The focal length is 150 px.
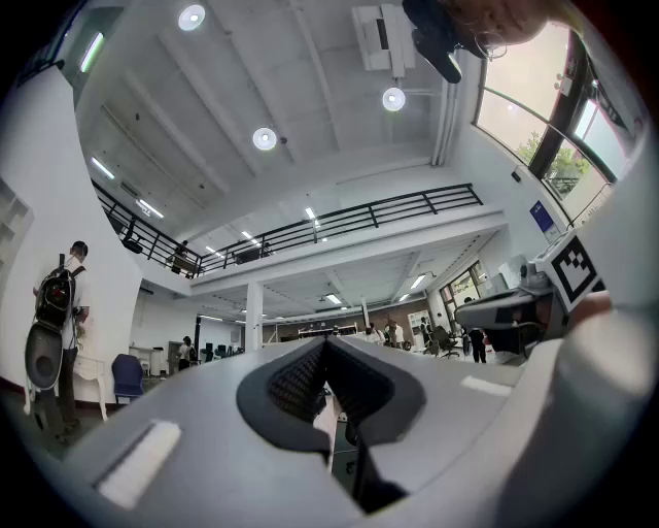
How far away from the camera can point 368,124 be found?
3697 mm

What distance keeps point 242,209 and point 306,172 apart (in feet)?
8.08

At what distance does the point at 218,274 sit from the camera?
339.9cm

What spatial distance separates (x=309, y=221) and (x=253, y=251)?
1.67m

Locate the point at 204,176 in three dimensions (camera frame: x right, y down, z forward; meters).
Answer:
(-4.464, -3.101, 4.446)

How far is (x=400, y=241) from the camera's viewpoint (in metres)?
2.57

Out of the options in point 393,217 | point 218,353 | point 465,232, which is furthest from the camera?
point 218,353

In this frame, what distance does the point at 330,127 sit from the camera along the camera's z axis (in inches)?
151.80

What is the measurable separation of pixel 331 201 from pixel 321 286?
12.256 ft

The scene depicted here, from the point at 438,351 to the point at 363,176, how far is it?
5.37 m

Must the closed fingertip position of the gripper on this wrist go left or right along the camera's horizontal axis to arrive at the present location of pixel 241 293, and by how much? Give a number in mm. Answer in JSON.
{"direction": "left", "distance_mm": 2627}

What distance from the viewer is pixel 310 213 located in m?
6.00

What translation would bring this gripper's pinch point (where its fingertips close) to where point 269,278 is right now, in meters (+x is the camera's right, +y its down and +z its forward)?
(-1.144, 0.302, 2.891)

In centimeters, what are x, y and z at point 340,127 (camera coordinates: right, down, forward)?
(42.2, -396.3, 376.8)

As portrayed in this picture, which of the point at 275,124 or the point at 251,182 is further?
the point at 251,182

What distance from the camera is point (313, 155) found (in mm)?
4623

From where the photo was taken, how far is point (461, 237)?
2.37m

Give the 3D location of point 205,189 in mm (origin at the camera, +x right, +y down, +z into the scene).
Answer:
(-4688, -2802, 4852)

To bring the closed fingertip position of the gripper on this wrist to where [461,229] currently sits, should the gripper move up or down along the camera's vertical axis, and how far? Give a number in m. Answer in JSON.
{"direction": "up", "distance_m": 0.641}

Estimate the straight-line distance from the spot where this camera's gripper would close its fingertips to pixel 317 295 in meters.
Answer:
5.20

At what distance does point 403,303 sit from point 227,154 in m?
9.60

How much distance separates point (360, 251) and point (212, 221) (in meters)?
5.62

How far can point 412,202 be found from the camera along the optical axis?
10.096ft

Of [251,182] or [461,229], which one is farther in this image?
[251,182]

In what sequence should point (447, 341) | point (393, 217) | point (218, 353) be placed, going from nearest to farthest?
1. point (393, 217)
2. point (447, 341)
3. point (218, 353)

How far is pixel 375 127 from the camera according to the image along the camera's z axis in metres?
3.77

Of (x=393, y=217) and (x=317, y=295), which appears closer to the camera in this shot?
(x=393, y=217)
